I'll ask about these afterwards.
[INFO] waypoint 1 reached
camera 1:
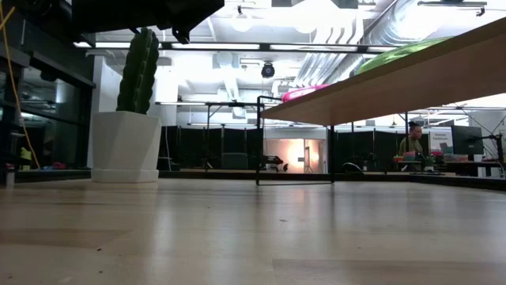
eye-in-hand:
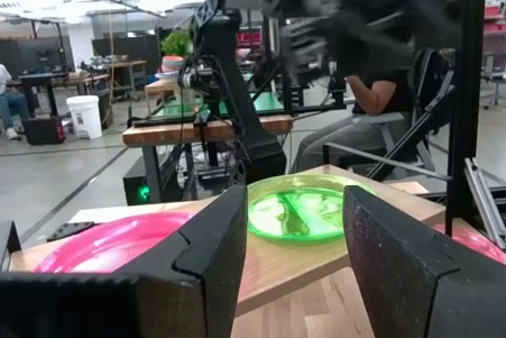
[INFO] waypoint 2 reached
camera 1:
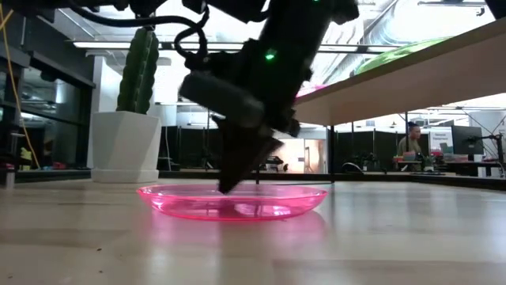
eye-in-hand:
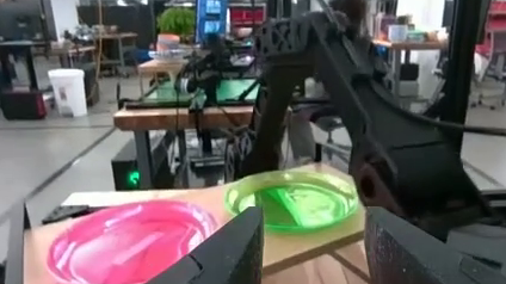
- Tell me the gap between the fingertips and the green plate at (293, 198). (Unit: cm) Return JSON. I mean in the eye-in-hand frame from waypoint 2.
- {"result_cm": 36.7}
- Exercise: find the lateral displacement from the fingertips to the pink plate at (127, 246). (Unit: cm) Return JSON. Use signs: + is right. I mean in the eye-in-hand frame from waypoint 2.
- {"right_cm": -16.0}
